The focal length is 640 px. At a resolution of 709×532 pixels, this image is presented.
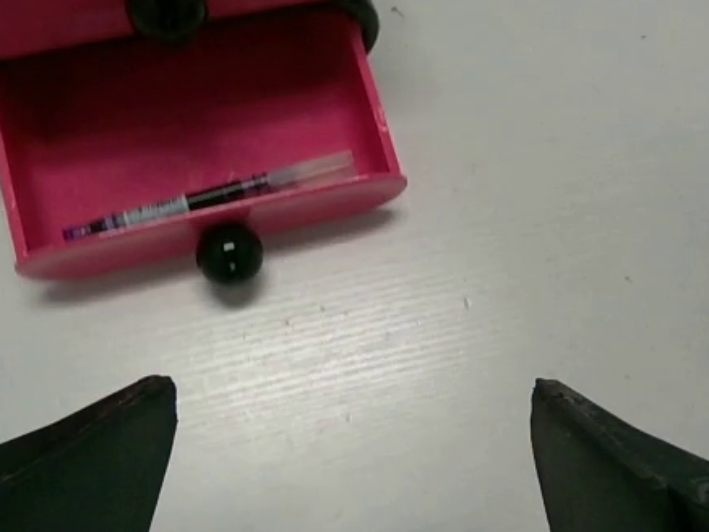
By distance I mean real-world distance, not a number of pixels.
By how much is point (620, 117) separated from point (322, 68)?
0.174 metres

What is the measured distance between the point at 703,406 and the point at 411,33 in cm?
25.9

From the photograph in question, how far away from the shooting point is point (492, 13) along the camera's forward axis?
387 millimetres

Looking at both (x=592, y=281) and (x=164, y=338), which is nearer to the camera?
(x=164, y=338)

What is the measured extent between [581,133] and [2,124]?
29.5 centimetres

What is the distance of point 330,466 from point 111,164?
183 millimetres

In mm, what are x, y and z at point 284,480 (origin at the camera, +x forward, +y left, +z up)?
(286, 32, -99)

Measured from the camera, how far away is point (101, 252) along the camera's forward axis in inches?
11.36

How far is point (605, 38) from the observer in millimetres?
389

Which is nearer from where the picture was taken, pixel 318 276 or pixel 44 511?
pixel 44 511

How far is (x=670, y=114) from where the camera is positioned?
0.375 meters

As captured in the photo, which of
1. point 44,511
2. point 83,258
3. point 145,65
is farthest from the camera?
point 145,65

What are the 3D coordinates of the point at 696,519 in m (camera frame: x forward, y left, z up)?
(0.069, -0.039, -0.029)

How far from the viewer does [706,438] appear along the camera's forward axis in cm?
31.0

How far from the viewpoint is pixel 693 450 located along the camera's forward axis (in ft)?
1.008

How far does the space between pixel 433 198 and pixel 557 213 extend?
6.8 cm

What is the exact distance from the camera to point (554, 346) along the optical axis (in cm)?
31.9

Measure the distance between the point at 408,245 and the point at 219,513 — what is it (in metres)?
0.159

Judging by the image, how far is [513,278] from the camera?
0.331 metres

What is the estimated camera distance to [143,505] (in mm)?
129

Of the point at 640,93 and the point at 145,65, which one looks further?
the point at 640,93

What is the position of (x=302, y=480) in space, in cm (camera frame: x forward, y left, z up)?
(28.7, 2.4, -9.9)

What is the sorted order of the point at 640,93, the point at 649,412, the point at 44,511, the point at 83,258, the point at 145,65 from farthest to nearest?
the point at 640,93 → the point at 145,65 → the point at 649,412 → the point at 83,258 → the point at 44,511
